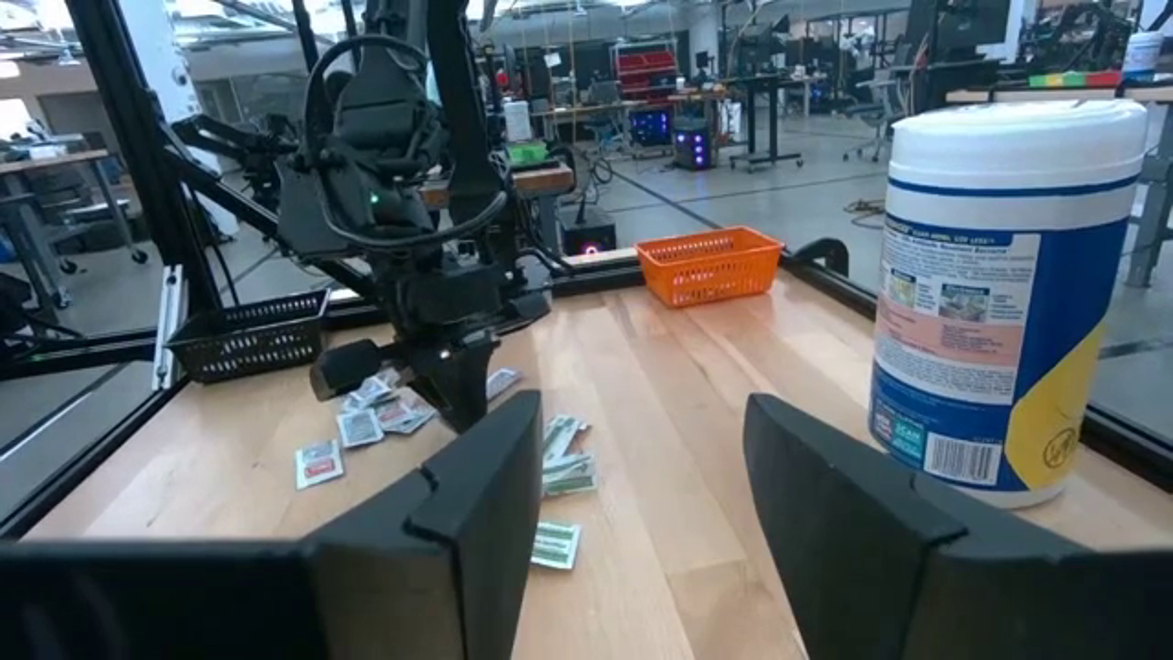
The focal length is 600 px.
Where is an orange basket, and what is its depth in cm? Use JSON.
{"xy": [710, 266], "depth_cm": 67.9}
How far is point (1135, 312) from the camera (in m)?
2.25
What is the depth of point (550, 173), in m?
1.67
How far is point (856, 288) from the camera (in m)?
0.65
